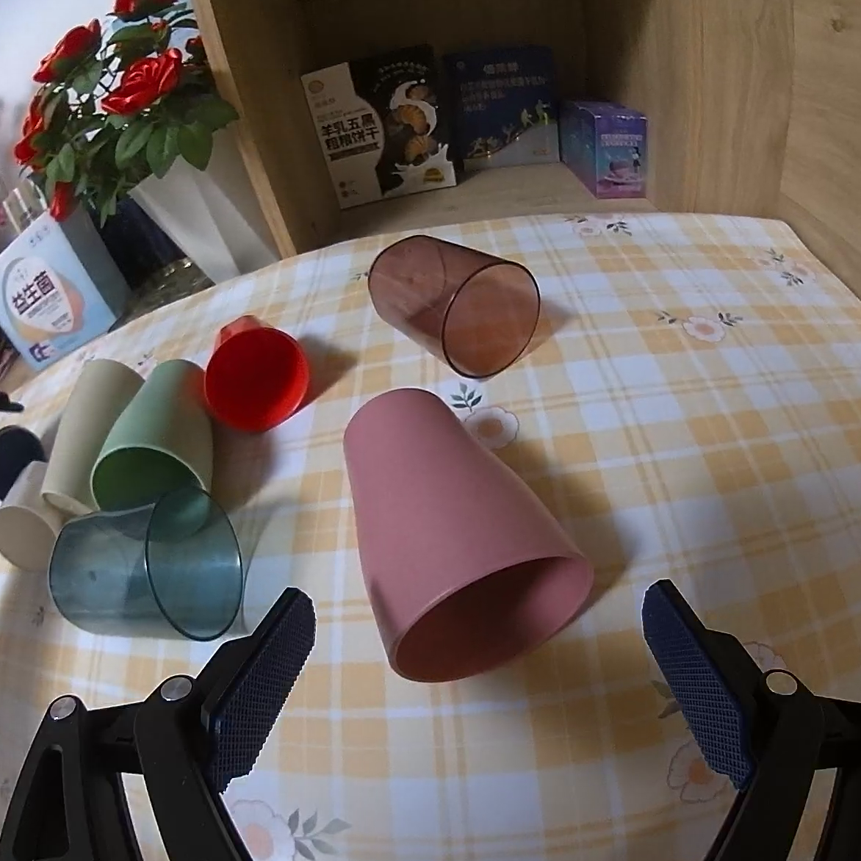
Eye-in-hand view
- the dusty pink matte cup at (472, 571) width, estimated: 6.0 centimeters.
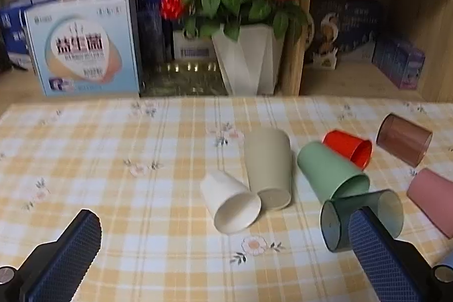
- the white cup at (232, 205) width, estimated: 5.5 centimeters.
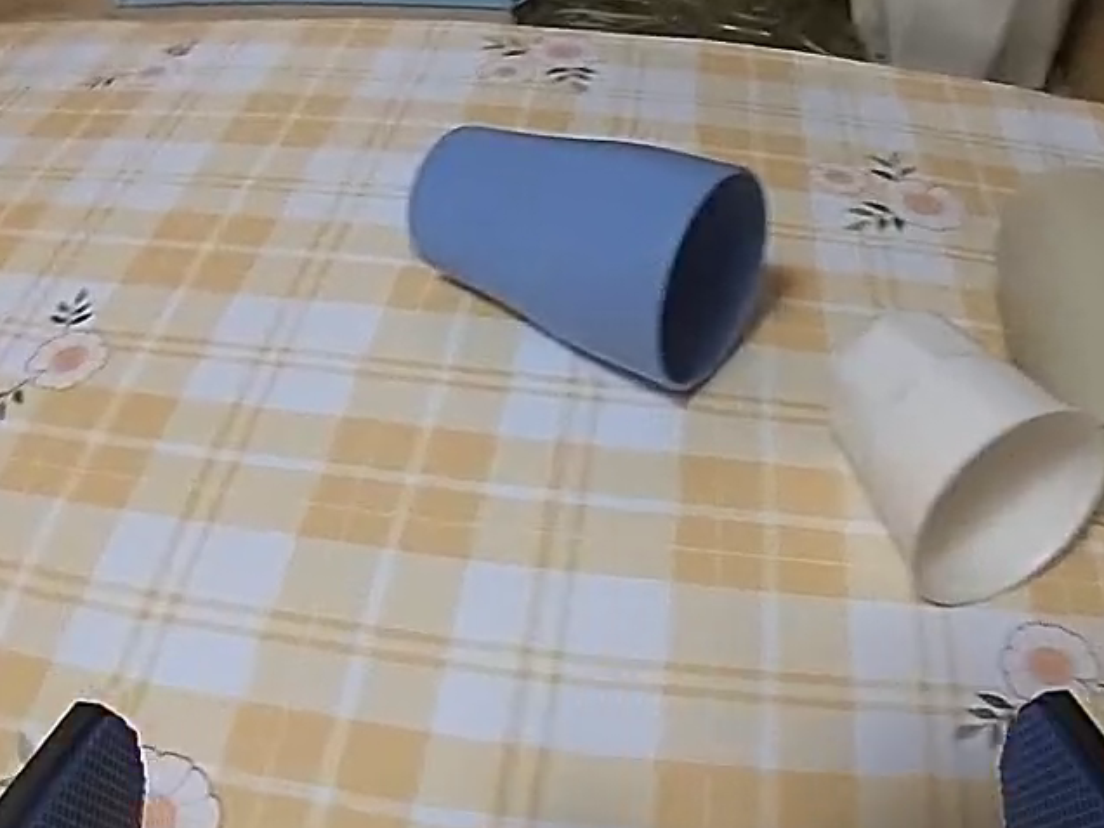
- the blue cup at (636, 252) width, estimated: 6.3 centimeters.
